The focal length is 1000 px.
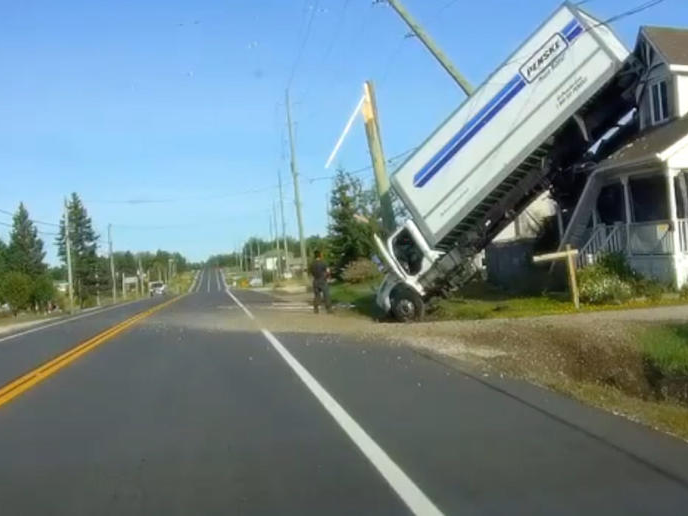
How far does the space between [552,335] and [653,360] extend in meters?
3.42

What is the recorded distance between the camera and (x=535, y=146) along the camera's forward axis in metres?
25.3

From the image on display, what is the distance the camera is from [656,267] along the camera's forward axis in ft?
84.7

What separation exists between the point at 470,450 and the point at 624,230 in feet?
65.5

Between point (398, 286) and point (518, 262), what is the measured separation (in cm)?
1041

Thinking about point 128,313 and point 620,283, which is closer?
point 620,283

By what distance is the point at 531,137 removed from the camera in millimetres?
25297

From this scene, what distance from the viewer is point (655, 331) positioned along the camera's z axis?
17747 millimetres

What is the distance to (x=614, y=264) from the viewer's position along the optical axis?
84.2 feet

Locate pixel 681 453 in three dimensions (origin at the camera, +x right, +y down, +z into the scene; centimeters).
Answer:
(286, 166, 836)

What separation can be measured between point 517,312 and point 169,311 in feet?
71.9

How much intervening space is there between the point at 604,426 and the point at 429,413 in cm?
205

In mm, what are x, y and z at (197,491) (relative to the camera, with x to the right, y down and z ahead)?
(-1135, 1812, 7796)

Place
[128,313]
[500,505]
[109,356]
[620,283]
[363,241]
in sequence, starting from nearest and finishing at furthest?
[500,505] → [109,356] → [620,283] → [128,313] → [363,241]

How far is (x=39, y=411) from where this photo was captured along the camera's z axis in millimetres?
12567

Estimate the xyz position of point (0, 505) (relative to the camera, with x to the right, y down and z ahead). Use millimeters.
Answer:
(-2585, 1864, 7622)

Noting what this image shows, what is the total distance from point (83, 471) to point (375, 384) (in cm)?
564

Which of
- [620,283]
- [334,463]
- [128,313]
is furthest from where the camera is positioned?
[128,313]

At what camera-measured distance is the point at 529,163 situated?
26635 mm

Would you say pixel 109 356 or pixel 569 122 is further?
pixel 569 122

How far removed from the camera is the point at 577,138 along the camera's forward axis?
27100mm

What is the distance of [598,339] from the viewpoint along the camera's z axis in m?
17.3

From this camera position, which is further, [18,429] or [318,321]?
[318,321]
